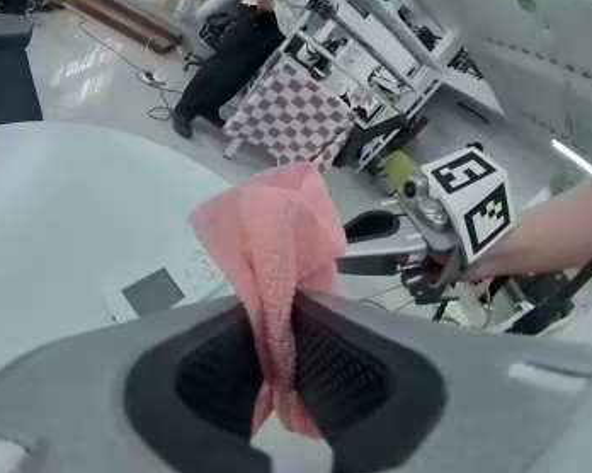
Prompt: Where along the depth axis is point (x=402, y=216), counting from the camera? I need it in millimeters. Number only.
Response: 262

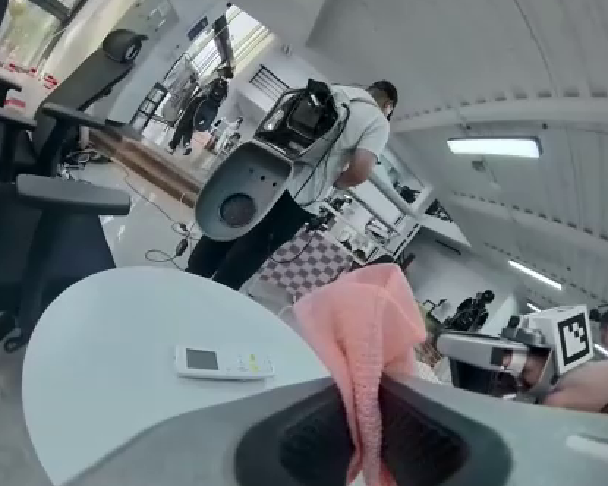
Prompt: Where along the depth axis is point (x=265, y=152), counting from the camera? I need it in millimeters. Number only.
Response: 958

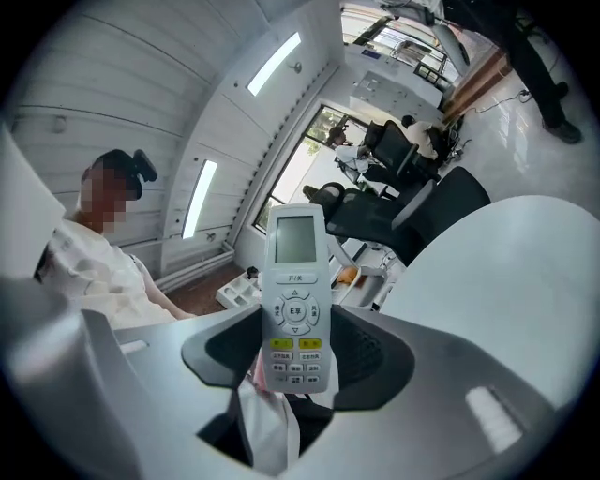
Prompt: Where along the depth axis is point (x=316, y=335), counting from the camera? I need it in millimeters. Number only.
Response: 87

